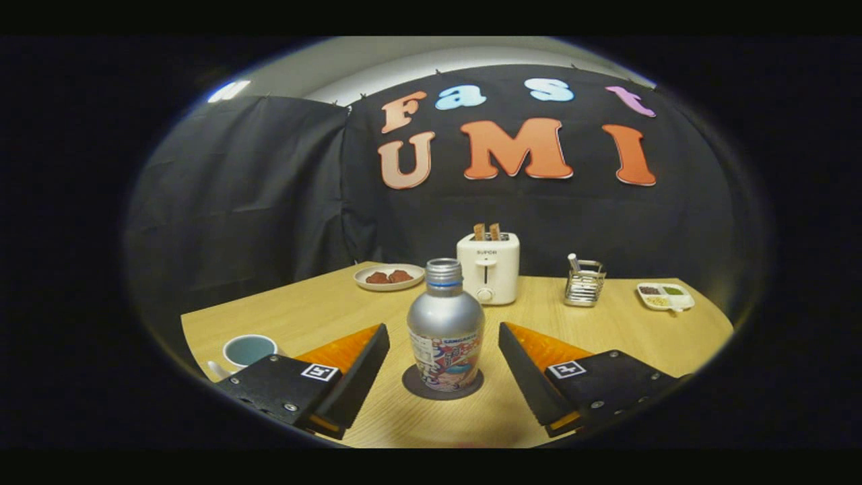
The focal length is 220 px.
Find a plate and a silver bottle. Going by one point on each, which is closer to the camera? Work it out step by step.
Plate: at (388, 277), depth ≈ 66.6 cm
Silver bottle: at (445, 328), depth ≈ 17.9 cm
Depths: 17.9 < 66.6
Closer to the camera: silver bottle
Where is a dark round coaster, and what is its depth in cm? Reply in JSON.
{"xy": [439, 395], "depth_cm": 20.8}
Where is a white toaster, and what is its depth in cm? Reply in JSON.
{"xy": [488, 267], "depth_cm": 45.9}
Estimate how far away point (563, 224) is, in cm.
70.1
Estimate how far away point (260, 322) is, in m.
0.359
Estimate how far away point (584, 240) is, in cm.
67.3
